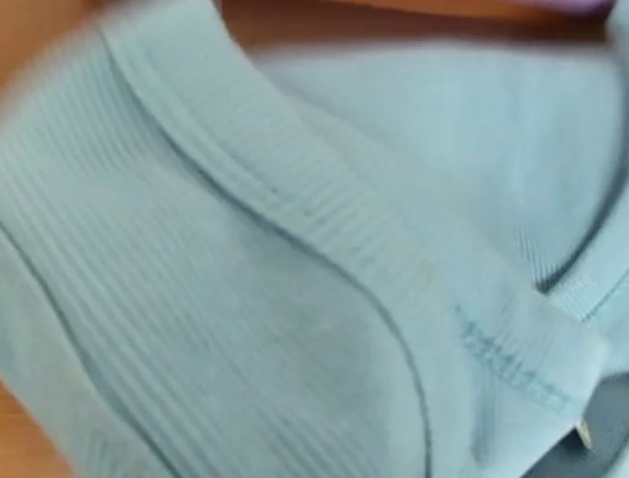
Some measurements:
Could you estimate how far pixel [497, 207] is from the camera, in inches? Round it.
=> 6 in
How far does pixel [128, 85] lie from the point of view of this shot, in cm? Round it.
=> 9 cm
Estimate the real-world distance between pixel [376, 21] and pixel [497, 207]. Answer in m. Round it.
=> 0.07 m
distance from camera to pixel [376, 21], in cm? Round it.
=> 18 cm
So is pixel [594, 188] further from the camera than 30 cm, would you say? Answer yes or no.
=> no
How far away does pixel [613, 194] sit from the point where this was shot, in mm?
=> 147 mm
